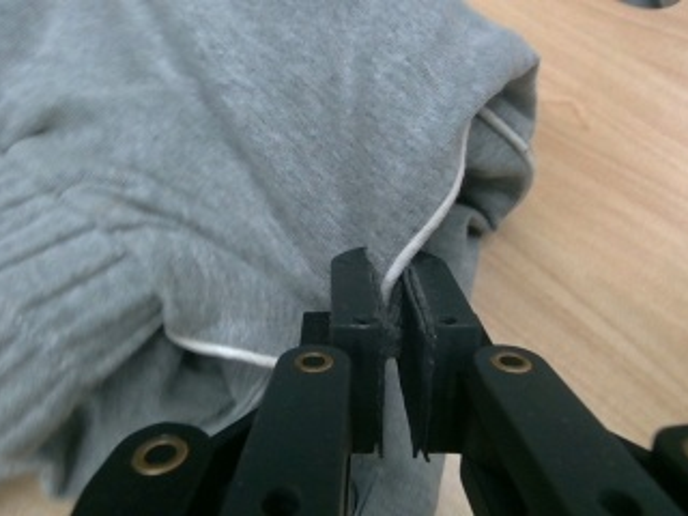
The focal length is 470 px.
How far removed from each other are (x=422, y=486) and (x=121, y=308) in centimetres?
8.6

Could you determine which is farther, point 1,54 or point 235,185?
point 1,54

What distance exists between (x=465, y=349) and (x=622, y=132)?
15.8 centimetres

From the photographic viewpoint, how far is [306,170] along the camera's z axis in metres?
0.133

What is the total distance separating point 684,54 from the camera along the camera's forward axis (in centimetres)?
20.4

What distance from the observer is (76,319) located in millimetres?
116

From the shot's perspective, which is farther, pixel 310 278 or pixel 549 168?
pixel 549 168

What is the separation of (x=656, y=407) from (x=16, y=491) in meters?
0.183

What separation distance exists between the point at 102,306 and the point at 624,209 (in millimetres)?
178

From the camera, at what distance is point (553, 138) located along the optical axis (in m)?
0.183

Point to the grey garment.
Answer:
(158, 162)

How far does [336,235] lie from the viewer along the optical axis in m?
0.119

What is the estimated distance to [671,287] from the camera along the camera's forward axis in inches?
6.45

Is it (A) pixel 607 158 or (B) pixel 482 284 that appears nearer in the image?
(B) pixel 482 284

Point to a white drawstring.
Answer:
(426,231)

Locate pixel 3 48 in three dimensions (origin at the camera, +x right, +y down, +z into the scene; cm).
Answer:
(-13.1, -8.1, 17.8)

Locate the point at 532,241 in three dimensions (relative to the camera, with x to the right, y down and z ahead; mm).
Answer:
(67, -6, 166)

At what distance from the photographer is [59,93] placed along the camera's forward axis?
0.543ft

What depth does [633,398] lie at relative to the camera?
0.149m
